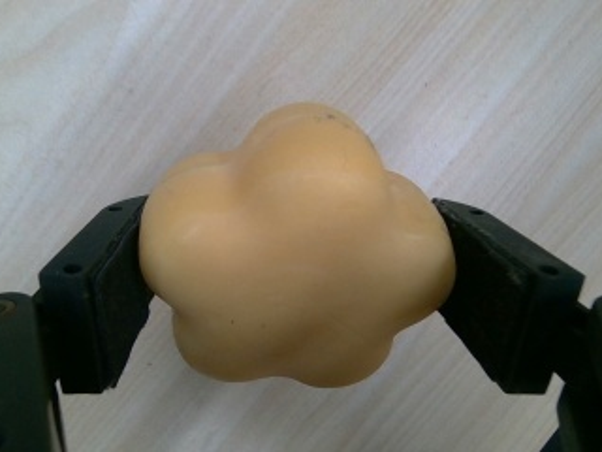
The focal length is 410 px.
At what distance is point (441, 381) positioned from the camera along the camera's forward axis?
0.166 metres

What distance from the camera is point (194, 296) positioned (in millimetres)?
75

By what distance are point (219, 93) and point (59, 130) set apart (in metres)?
0.058

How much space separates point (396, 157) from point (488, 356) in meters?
0.093

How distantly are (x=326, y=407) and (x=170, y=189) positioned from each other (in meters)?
0.116

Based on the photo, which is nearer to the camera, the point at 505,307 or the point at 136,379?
the point at 505,307

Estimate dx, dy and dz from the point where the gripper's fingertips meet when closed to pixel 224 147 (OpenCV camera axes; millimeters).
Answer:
(-28, -35, 35)

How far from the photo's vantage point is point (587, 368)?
0.234ft

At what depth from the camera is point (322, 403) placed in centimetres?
15.7

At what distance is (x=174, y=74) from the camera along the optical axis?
0.469 feet

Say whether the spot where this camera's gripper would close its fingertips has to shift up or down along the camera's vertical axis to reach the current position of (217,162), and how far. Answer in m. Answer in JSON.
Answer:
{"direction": "up", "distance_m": 0.020}

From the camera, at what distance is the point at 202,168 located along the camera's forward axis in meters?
0.082

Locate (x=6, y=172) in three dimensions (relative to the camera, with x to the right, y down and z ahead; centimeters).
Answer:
(-10.4, -1.9, 13.3)

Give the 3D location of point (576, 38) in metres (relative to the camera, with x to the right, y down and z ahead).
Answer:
(0.109, -0.075, 0.172)

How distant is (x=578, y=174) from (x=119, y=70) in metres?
0.183

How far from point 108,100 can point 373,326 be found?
4.71 inches

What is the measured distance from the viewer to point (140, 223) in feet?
0.277

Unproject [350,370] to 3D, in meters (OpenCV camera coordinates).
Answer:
(0.010, 0.030, 0.087)

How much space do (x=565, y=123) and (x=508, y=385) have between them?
135 mm

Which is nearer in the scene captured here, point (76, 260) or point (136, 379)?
point (76, 260)

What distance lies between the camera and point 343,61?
154 mm

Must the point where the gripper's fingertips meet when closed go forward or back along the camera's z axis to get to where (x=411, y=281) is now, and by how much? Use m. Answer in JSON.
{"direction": "back", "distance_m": 0.032}

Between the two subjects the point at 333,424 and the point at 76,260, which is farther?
the point at 333,424

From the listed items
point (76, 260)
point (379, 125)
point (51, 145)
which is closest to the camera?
point (76, 260)

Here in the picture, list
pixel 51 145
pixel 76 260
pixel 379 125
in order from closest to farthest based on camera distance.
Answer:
pixel 76 260, pixel 51 145, pixel 379 125

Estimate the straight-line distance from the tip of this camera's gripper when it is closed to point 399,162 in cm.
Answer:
6.8

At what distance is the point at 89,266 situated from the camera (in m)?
0.067
